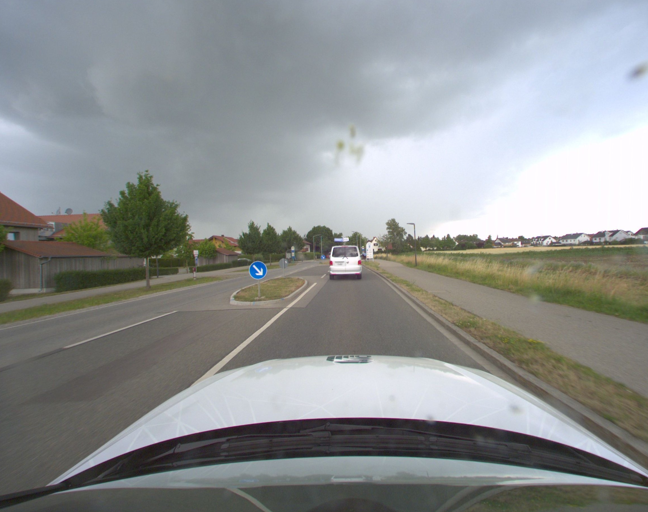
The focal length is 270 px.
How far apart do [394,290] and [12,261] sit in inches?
1006

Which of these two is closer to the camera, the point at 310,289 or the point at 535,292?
the point at 535,292

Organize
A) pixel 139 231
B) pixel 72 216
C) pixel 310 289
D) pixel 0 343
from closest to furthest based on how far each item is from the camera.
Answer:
pixel 0 343
pixel 310 289
pixel 139 231
pixel 72 216

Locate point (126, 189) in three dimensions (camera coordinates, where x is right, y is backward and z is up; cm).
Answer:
(-1225, -1816, 413)

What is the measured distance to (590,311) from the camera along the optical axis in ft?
19.5

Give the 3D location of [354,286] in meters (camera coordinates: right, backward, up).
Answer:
(1.42, -12.27, -1.37)

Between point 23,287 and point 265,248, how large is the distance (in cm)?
2212

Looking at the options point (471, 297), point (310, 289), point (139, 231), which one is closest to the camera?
point (471, 297)

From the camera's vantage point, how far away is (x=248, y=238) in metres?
36.9

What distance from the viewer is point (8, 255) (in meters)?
20.3

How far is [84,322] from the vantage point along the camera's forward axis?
25.5 feet

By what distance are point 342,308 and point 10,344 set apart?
22.7ft

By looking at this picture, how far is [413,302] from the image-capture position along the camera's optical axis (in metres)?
8.20

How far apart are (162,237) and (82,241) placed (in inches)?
513

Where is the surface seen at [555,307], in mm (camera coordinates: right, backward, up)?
(5875, -6459, -1294)

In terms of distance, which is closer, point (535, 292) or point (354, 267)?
point (535, 292)

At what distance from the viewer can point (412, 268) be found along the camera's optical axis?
77.4 feet

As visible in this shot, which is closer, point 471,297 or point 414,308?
point 414,308

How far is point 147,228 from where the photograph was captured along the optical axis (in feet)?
58.2

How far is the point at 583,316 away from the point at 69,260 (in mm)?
28950

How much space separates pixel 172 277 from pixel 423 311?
28.0m

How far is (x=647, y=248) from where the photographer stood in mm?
48539

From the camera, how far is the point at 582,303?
6598 millimetres
